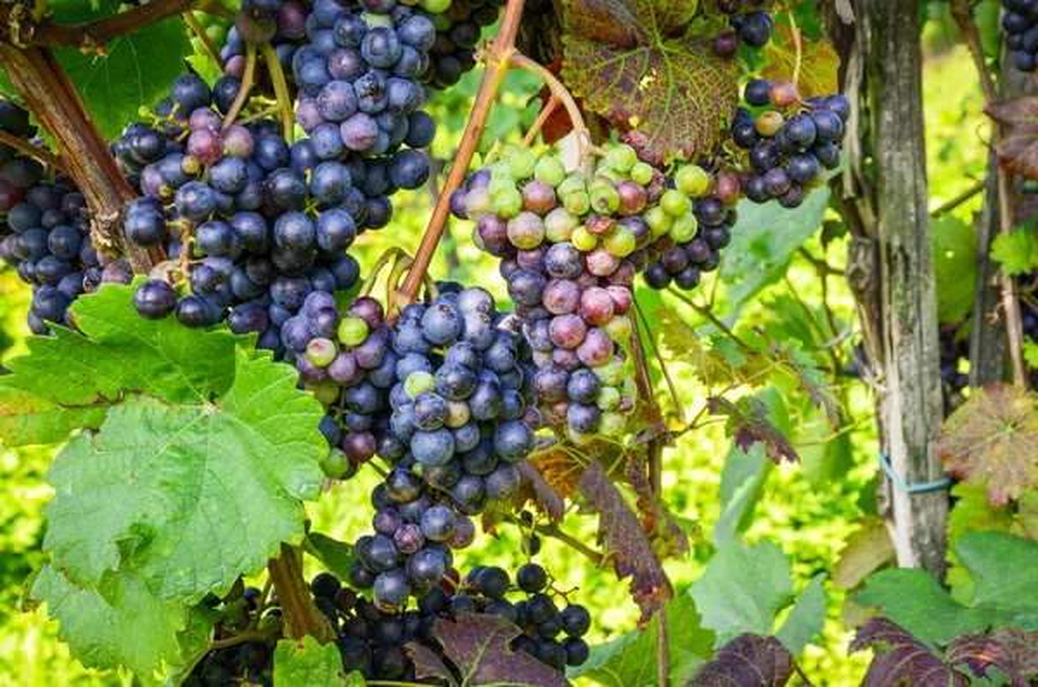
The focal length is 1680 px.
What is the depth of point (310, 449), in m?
0.732
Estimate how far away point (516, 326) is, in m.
0.771
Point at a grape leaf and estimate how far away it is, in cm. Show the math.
Position in the image: (189, 487)
Edge pixels: (47, 545), (320, 414)
Size in the image = √((320 − 47)² + (545 − 414)²) = 303 px
True size ≈ 13.4 cm
Depth = focal length × true size / size in the image = 1680 × 13.4 / 303 = 74.3 cm
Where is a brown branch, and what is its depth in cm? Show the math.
Position in the image: (298, 599)
Edge pixels: (282, 544), (320, 642)
Size in the image = √((320 − 282)² + (642 − 544)²) = 105 px
True size ≈ 5.3 cm
Depth = focal length × true size / size in the image = 1680 × 5.3 / 105 = 84.8 cm
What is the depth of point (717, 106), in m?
0.833
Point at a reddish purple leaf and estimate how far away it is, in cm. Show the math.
Position in the image: (627, 542)
Edge pixels: (589, 466), (658, 609)
Size in the image = √((658 − 589)² + (609 − 466)²) = 159 px
True size ≈ 7.9 cm
Depth = focal length × true size / size in the image = 1680 × 7.9 / 159 = 83.5 cm
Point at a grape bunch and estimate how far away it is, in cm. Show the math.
Position in the image: (788, 141)
Edge pixels: (774, 199), (794, 87)
Size in the image = √((794 − 774)² + (199 − 87)²) = 114 px
True size ≈ 5.8 cm
Depth = focal length × true size / size in the image = 1680 × 5.8 / 114 = 85.5 cm
